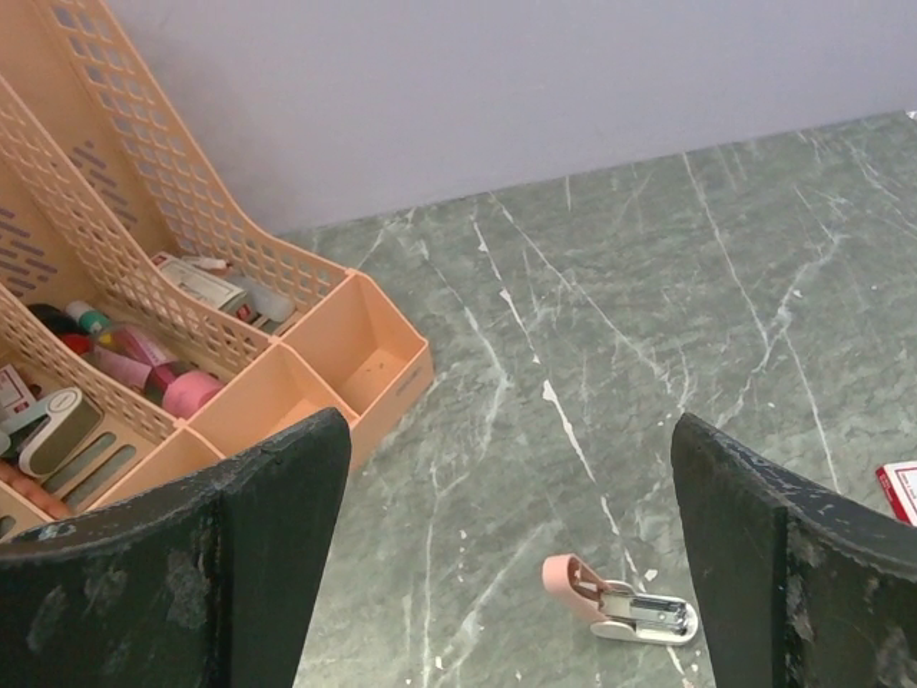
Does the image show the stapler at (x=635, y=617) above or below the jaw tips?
In the image, the stapler at (x=635, y=617) is below the jaw tips.
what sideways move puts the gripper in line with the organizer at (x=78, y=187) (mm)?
My estimate is 307 mm left.
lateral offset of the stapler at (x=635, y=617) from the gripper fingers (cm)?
Estimate: 6.8 cm right.
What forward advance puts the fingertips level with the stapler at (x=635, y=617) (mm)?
I'd say 30 mm.
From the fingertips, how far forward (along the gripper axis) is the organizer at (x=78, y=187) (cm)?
26.3 cm along the approach axis.
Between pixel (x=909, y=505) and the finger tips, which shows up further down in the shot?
Pixel (x=909, y=505) is further down in the shot.
